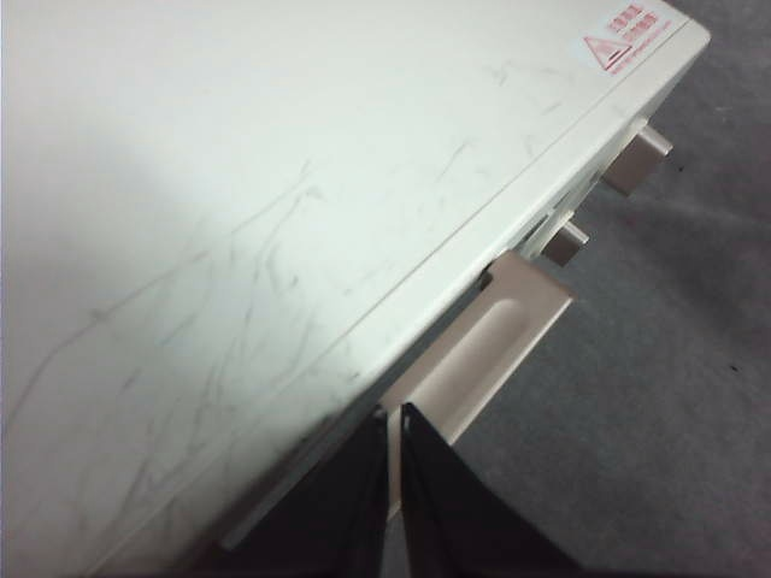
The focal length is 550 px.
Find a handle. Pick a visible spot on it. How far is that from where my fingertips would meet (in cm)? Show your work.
Where the fingertips would meet: pixel (399, 421), depth ≈ 12.3 cm
Handle: pixel (453, 379), depth ≈ 15.1 cm
Forward = object depth - fingertip depth = 15.1 - 12.3 = 2.8 cm
Right of the fingertips ≈ 1.5 cm
Down from the fingertips ≈ -0.5 cm
Total distance = √(forward² + right² + down²) = √(2.8² + 1.5² + (-0.5)²) = 3.2 cm
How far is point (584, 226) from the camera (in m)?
0.437
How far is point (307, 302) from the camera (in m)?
0.140
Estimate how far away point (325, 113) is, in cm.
17.0
